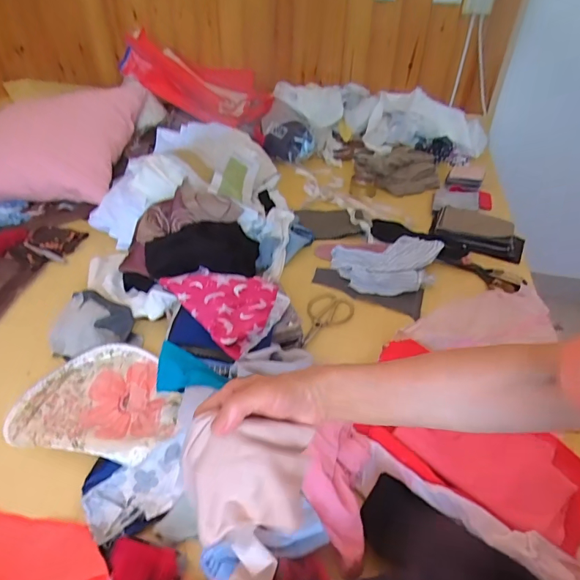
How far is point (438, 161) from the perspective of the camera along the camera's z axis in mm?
1075

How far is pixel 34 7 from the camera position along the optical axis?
56.28 inches

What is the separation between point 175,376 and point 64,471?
0.20 m

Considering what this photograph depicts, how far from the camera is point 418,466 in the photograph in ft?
1.84

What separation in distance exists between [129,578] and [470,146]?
3.618 ft

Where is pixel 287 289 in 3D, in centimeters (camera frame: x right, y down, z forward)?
(-0.5, -0.1, 87.1)

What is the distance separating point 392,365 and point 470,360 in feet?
0.22

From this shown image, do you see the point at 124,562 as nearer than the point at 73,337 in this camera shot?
Yes

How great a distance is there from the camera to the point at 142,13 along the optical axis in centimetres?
137.3

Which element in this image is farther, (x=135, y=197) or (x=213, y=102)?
(x=213, y=102)

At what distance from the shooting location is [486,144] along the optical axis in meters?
1.05

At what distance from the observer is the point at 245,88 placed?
1.12m

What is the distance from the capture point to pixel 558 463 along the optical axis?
1.801 ft

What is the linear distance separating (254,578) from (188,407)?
9.53 inches

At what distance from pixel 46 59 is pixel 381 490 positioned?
1.74 metres

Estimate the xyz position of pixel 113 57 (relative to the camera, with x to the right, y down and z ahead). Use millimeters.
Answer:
(-616, -810, 1465)

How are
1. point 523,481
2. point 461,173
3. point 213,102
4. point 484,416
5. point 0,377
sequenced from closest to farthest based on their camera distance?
point 484,416
point 523,481
point 0,377
point 461,173
point 213,102

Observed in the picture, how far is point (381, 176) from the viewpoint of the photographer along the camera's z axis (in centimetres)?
107.8

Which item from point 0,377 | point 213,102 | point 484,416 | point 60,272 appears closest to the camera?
point 484,416

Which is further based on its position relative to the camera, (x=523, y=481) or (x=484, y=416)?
(x=523, y=481)

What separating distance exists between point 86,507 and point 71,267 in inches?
22.10

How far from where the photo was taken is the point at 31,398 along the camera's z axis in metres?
0.67

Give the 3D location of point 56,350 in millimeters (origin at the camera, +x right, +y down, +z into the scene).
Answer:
(-414, 107, 746)
